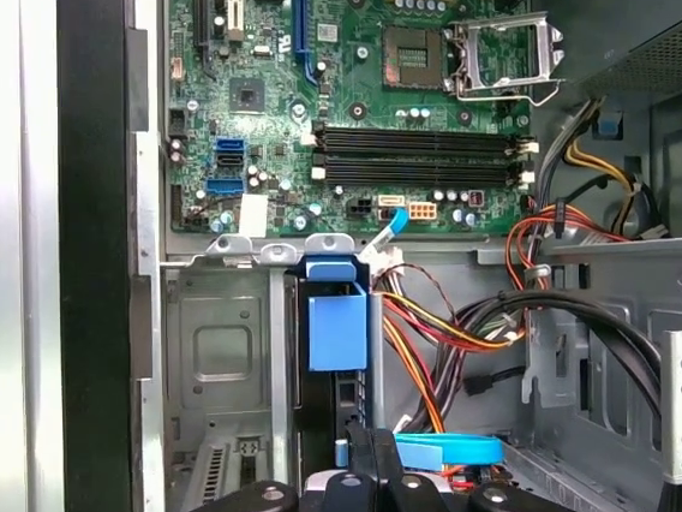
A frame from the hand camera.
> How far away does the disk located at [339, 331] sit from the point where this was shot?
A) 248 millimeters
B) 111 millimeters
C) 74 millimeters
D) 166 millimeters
D
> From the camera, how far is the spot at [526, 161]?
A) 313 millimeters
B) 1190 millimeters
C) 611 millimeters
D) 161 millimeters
A
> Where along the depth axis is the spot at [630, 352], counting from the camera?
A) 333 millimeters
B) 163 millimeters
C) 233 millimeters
C
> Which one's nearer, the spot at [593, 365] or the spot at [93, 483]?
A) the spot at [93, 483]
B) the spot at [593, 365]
A
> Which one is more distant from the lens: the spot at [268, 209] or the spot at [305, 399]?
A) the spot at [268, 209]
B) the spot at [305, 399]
A
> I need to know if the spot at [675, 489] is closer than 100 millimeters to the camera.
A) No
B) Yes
A
